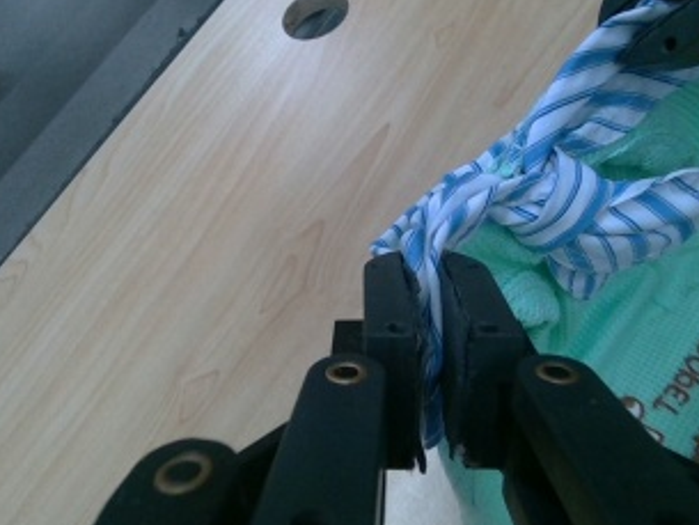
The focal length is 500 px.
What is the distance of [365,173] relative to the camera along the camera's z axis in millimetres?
284

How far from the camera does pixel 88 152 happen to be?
1.149 meters

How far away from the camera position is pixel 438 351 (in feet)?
0.300

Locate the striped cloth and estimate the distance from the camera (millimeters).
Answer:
(558, 198), 96 millimeters

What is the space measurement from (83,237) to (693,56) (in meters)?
0.331

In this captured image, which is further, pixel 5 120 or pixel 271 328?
pixel 5 120

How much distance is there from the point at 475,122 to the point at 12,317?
12.01 inches

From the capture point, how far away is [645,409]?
196mm

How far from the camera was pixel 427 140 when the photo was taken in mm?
281

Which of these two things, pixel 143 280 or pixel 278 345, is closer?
pixel 278 345

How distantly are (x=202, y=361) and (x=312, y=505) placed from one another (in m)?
0.230

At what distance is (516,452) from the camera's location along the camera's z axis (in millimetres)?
72

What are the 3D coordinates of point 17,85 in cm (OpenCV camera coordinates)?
(-87.2, -46.4, 132.7)

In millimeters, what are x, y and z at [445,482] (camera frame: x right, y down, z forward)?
(42, 95, 211)

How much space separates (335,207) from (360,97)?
77mm

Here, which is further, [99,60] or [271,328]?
[99,60]

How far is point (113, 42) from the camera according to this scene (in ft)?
4.221

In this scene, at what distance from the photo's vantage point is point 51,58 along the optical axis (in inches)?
52.48
